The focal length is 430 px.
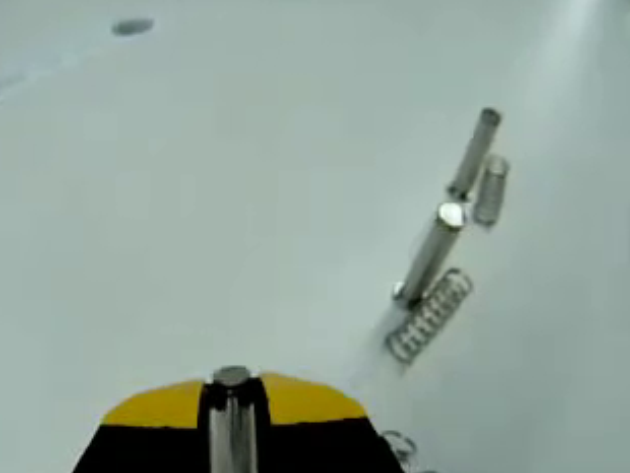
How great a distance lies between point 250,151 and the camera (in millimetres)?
253

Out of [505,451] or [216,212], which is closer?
[505,451]

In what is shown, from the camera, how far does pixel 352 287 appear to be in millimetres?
202

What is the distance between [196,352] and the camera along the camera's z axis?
0.171m

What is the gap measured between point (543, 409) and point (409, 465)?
72mm

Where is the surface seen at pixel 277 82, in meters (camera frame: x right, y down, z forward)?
(-0.026, -0.115, 0.307)

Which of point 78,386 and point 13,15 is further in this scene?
point 13,15

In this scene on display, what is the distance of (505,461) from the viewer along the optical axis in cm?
15.5

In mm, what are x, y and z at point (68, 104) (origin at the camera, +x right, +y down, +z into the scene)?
(-177, -95, 265)

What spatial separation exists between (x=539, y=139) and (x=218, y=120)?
0.247 metres

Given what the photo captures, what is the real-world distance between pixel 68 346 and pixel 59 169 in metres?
0.119

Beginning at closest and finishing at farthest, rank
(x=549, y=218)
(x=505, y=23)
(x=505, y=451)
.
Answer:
(x=505, y=451) < (x=549, y=218) < (x=505, y=23)

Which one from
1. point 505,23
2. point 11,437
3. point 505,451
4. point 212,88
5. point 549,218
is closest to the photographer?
point 11,437

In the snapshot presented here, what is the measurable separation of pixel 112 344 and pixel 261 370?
6.4cm

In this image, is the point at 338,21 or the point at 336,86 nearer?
the point at 336,86

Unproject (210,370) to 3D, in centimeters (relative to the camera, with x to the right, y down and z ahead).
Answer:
(-4.0, 5.6, 16.7)

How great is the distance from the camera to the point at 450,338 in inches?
7.53

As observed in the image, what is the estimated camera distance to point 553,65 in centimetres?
40.7

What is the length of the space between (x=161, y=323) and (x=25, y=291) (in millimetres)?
71

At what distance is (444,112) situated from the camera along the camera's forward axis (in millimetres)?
307

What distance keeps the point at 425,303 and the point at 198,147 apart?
0.159 meters

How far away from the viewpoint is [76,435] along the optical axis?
0.138 m

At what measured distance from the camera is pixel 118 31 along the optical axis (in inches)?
13.49
